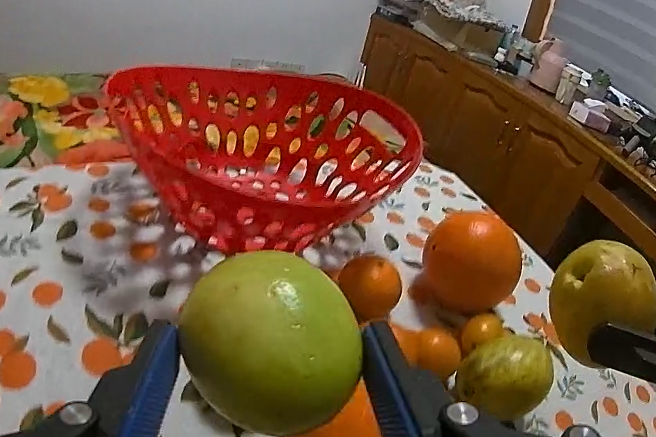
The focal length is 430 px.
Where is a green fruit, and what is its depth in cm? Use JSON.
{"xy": [270, 339], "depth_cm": 9.9}
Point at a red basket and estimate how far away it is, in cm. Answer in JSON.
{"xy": [259, 160], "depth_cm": 42.1}
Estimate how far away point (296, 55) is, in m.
2.24
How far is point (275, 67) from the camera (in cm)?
224.3
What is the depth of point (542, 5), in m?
1.56
